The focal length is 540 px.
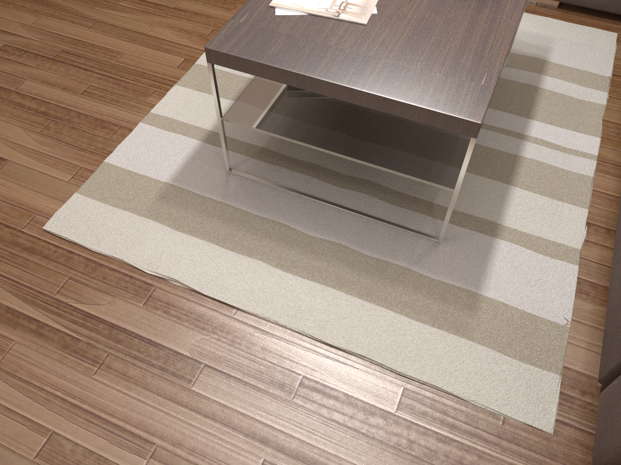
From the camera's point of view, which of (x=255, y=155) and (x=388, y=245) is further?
(x=255, y=155)

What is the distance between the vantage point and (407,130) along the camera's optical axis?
184 centimetres

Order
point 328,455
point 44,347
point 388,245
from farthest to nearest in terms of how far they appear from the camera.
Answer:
1. point 388,245
2. point 44,347
3. point 328,455

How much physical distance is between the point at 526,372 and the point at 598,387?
21 centimetres

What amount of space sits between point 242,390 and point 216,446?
0.17 metres

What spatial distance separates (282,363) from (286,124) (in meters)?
0.81

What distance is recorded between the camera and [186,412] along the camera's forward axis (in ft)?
5.03

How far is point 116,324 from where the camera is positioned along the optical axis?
1.70 meters

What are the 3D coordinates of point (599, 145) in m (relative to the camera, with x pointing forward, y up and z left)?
(2.18, 0.36, -1.17)

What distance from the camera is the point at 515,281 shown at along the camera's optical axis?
1793 millimetres

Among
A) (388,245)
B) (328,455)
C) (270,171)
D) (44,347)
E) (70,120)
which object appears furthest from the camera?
(70,120)

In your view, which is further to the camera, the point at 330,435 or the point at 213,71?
the point at 213,71

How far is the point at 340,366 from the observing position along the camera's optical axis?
63.7 inches

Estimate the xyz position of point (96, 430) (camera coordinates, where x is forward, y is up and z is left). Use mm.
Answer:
(1503, -553, 599)

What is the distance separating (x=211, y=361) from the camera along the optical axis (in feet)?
5.34

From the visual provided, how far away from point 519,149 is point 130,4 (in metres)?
2.08

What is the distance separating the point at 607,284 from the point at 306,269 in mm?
1005

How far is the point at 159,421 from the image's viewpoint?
152 cm

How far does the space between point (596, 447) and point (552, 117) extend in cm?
141

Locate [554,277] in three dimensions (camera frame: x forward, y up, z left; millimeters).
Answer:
(1805, -150, -819)

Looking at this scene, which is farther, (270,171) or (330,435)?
(270,171)

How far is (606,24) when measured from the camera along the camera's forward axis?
2707 millimetres

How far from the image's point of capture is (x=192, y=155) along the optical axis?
84.1 inches
